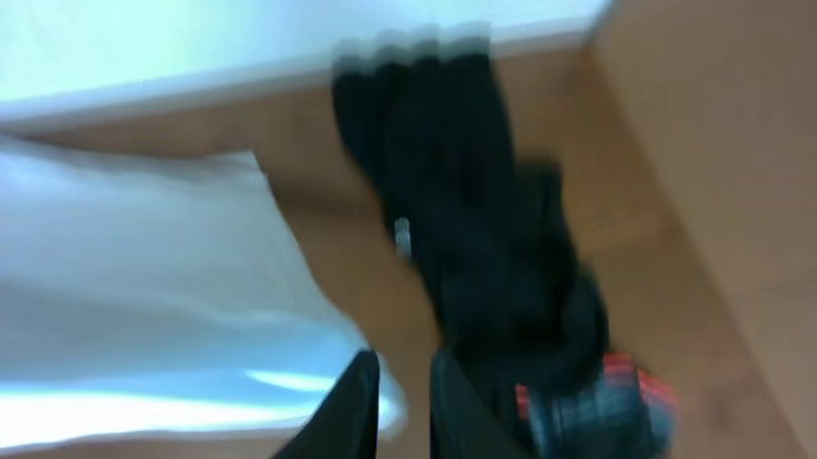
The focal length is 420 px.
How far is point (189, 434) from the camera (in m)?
0.395
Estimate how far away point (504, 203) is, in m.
0.493
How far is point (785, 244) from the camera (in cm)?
44.2
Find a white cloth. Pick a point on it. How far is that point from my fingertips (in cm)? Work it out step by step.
Where the fingertips would meet: pixel (403, 379), depth ~ 9.5 cm
White cloth: pixel (176, 335), depth ~ 40.2 cm
Forward = object depth - fingertip depth = 40.2 - 9.5 = 30.7 cm
Right of the fingertips ~ -22.2 cm
Down from the fingertips ~ 7.1 cm
Straight-line distance = sqrt(forward**2 + right**2 + down**2) = sqrt(30.7**2 + (-22.2)**2 + 7.1**2) = 38.5 cm
